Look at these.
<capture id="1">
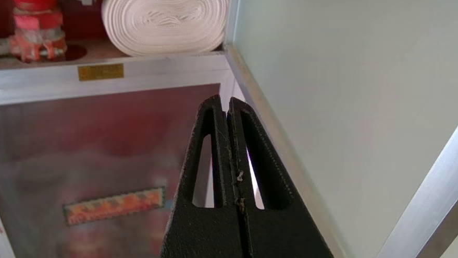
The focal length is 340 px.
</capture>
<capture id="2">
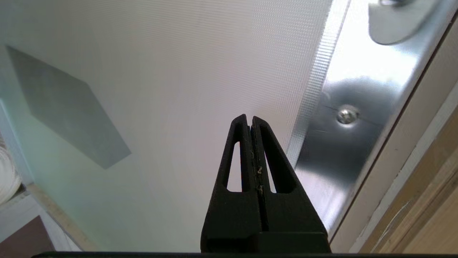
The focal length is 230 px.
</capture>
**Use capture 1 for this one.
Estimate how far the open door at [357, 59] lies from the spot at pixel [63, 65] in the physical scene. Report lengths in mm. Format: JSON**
{"value_mm": 555}

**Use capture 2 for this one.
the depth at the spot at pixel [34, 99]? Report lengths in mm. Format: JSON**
{"value_mm": 396}

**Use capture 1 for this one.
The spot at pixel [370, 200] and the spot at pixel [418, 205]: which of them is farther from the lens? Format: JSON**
{"value": "spot at pixel [370, 200]"}

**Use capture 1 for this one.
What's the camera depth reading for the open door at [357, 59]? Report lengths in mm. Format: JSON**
{"value_mm": 350}

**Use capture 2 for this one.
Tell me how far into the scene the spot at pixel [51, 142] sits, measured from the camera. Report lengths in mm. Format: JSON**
{"value_mm": 429}

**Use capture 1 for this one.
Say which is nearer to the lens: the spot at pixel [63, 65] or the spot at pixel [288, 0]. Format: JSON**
{"value": "spot at pixel [288, 0]"}

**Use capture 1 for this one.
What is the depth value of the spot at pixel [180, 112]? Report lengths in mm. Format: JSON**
{"value_mm": 834}

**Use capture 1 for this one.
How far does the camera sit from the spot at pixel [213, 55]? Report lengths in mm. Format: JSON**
{"value_mm": 778}

